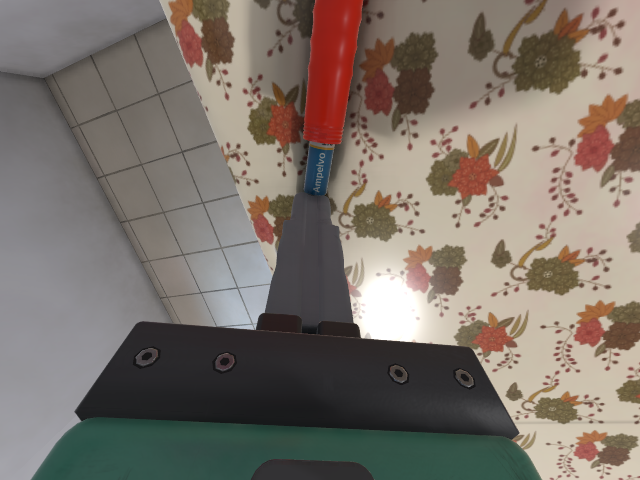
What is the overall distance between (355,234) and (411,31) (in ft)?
0.36

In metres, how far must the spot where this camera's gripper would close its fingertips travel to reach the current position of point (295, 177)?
0.02

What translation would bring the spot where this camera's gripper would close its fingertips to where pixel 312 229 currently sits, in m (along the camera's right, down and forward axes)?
(0.002, 0.017, -0.041)

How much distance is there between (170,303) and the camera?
1.31 meters

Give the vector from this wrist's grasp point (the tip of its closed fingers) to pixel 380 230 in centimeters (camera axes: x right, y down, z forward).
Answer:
(4.5, 1.5, 0.5)

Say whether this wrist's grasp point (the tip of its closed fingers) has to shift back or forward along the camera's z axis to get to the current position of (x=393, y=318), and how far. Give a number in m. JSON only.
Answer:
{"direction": "forward", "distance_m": 0.029}

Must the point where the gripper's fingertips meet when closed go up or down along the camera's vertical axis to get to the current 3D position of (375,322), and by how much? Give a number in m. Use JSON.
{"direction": "down", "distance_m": 0.084}

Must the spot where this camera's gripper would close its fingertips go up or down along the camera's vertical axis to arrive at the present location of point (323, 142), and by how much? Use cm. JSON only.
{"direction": "up", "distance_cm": 2.9}

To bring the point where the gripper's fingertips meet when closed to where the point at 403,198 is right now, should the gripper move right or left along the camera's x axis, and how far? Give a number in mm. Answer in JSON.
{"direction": "right", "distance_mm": 57}

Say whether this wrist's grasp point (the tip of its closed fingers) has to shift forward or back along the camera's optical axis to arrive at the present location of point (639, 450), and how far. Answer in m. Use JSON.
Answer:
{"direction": "forward", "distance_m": 0.030}

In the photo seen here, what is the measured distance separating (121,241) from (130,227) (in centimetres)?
7.2

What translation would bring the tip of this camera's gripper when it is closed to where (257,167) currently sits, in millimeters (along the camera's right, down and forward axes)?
(-35, -26, 6)

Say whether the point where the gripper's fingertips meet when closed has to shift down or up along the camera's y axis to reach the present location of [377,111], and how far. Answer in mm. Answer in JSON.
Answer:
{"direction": "up", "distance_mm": 50}

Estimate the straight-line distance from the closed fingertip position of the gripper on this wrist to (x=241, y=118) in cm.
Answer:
6.8

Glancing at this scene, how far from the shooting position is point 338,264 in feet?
0.34

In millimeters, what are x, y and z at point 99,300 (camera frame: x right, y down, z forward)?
(-875, 240, 1053)

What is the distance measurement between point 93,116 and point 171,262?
0.64 m

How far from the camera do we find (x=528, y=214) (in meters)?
0.15

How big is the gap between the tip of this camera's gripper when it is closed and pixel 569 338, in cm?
19.1

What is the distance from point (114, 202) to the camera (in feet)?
3.76
